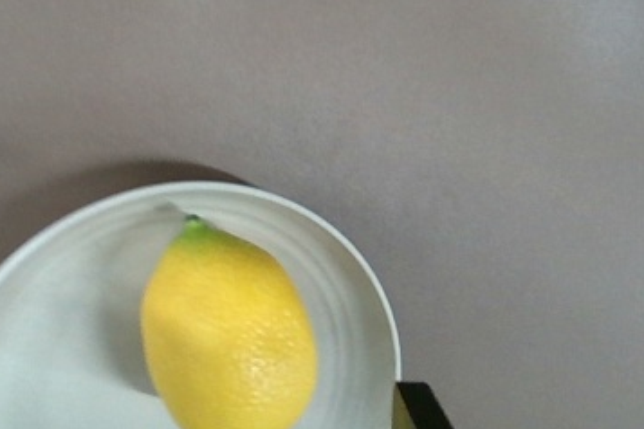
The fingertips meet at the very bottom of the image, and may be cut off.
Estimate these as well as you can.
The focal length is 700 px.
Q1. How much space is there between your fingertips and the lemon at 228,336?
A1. 79mm

